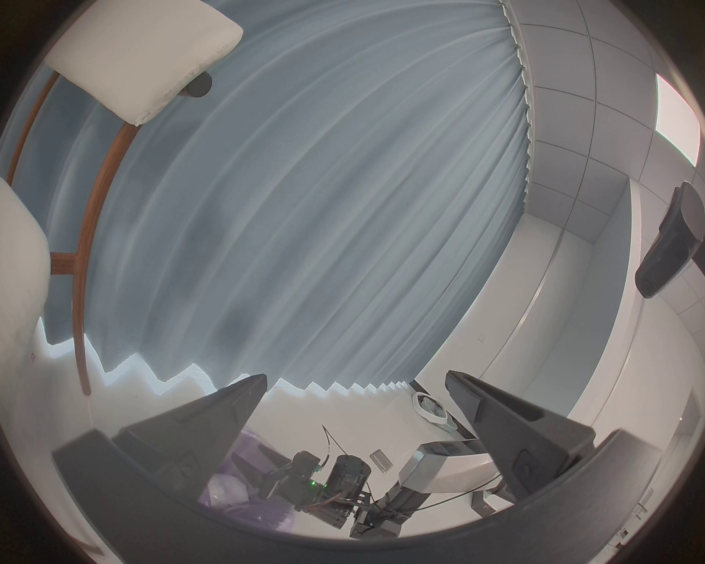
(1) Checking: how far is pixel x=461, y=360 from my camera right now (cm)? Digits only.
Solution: 185.4
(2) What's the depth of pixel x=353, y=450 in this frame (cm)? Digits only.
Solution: 70.2
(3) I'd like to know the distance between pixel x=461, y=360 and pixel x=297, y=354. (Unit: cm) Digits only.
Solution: 192.7
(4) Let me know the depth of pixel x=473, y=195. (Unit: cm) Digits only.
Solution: 89.9
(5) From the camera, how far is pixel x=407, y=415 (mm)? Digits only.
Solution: 1339
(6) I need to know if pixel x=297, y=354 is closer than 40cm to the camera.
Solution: No.
